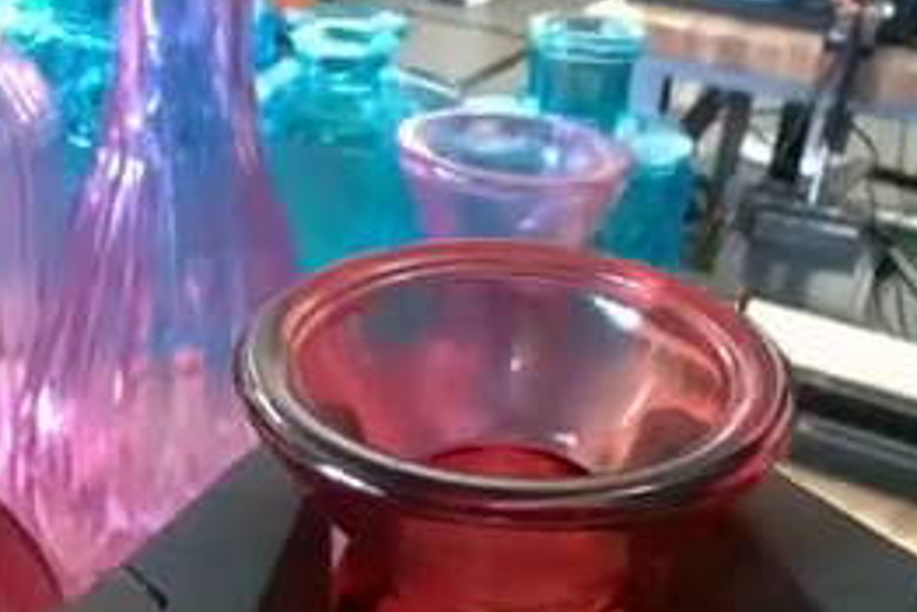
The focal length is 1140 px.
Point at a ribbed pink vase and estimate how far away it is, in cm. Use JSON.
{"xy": [183, 257], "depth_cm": 20.4}
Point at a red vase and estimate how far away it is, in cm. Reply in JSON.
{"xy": [519, 400], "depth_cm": 10.9}
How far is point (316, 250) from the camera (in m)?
0.319
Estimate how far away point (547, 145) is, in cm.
19.0
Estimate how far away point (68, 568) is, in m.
0.210
